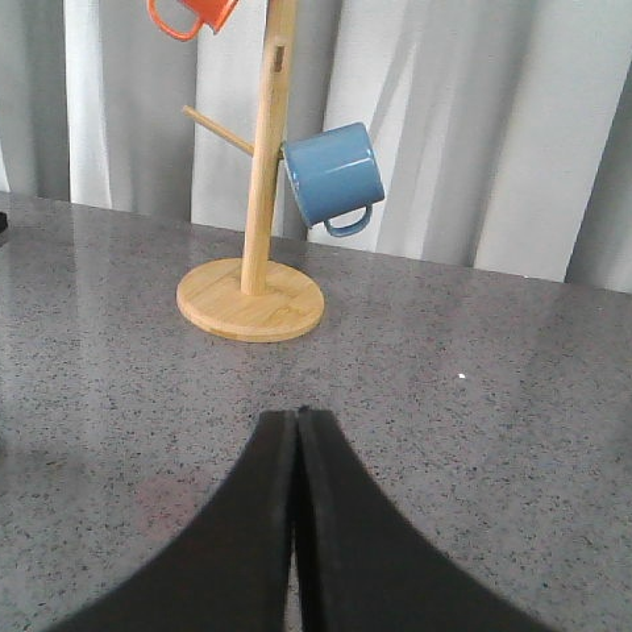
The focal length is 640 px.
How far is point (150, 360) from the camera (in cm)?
48.6
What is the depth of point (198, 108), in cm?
70.1
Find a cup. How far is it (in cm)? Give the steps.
Pixel: (332, 167)
Endpoints: (296, 194), (378, 172)
Span in the image = sqrt((378 - 296)^2 + (194 - 172)^2) = 85 px
Physical span: about 6.7 cm
Depth = focal length * physical span / span in the image = 640 * 6.7 / 85 = 50.4 cm
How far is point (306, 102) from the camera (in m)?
0.662
